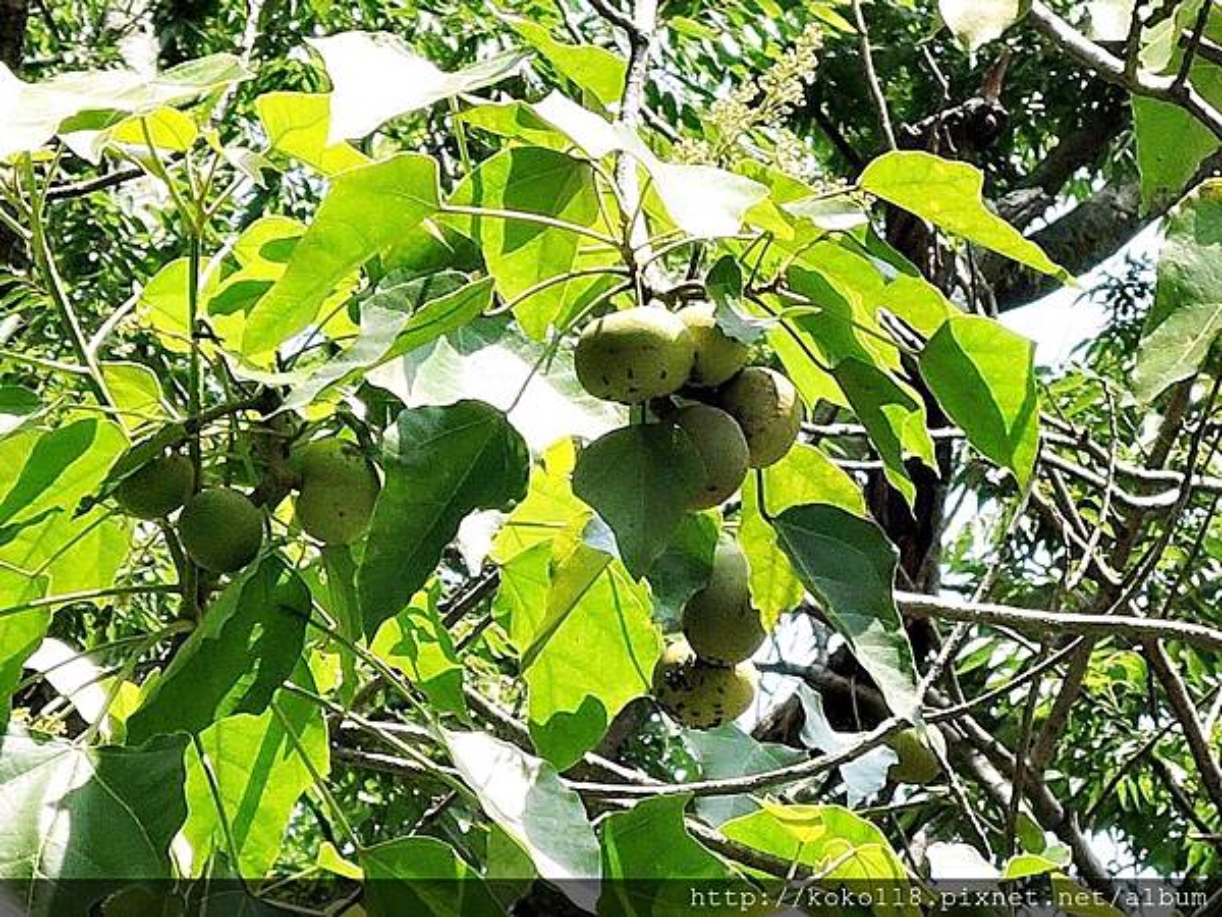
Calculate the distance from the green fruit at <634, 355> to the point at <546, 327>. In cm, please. ~12.6 centimeters.
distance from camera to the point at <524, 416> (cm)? ~118.4 centimeters.
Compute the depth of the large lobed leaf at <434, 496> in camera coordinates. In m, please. ~1.162 meters.
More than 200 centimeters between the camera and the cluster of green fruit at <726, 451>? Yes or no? No.
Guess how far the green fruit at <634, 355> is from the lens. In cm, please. ~113.4 centimeters.
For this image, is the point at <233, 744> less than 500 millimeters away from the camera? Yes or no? No.
